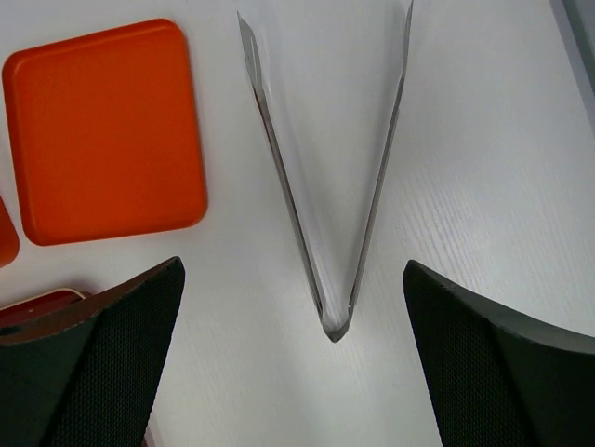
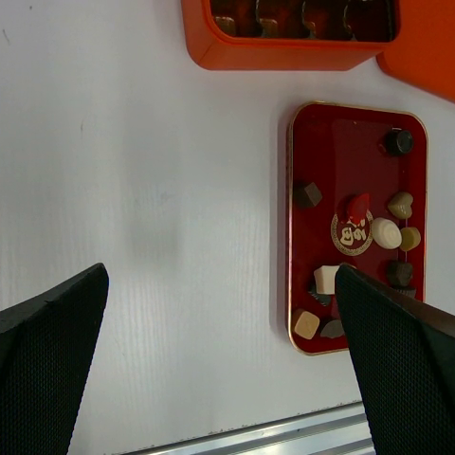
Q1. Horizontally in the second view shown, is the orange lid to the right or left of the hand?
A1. right

